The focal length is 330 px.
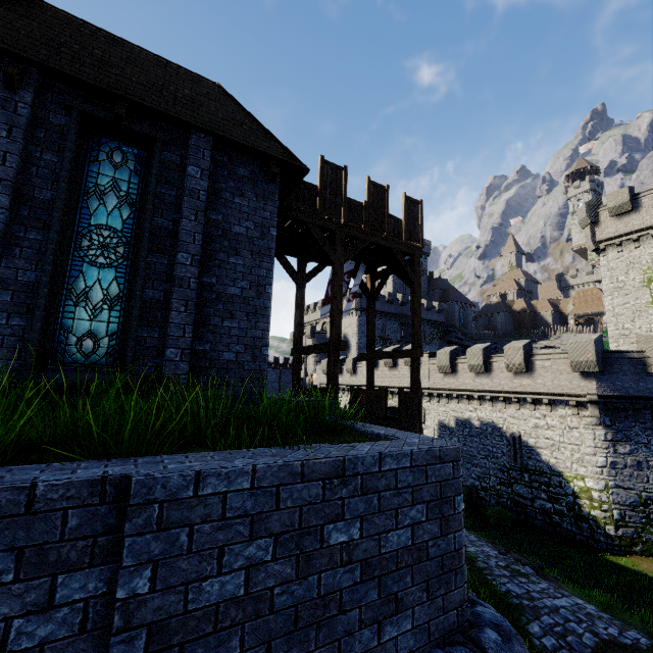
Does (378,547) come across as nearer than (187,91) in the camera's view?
Yes

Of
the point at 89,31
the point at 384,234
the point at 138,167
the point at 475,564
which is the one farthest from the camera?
the point at 384,234

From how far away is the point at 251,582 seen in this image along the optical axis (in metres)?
2.51

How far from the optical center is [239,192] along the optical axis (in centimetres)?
787

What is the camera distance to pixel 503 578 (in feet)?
30.7

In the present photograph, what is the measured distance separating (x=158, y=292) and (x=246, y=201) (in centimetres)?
309

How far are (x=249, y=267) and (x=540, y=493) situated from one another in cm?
2383

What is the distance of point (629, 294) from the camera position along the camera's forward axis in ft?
79.3

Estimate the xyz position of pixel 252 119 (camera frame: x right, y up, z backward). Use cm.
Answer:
(-202, 565, -892)

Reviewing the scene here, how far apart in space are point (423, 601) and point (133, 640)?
105 inches

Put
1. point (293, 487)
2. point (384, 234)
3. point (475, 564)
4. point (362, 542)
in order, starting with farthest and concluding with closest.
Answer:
point (384, 234) → point (475, 564) → point (362, 542) → point (293, 487)

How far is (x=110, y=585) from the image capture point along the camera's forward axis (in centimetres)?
216

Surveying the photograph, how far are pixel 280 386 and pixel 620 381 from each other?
158 feet

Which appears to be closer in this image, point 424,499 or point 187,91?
point 424,499

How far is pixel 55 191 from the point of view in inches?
231

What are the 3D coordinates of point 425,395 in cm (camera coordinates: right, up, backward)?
(901, -624, -2958)

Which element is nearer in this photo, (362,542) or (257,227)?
(362,542)

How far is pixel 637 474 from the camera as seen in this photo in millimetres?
18078

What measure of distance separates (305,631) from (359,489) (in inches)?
45.2

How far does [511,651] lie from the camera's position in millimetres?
3469

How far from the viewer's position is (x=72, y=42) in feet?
22.7

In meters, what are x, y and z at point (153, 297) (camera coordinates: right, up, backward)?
(-3.41, 0.57, -6.45)

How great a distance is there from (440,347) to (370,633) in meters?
60.4
